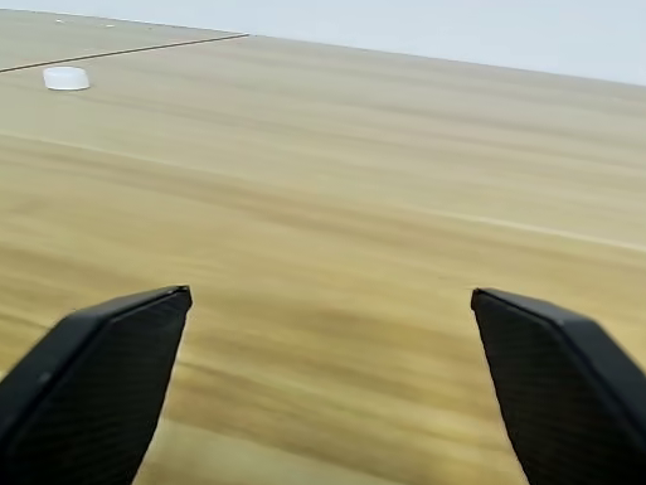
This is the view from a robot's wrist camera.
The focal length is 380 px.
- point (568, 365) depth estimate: 6 centimeters.
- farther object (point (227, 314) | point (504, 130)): Point (504, 130).
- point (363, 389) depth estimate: 11 centimeters.
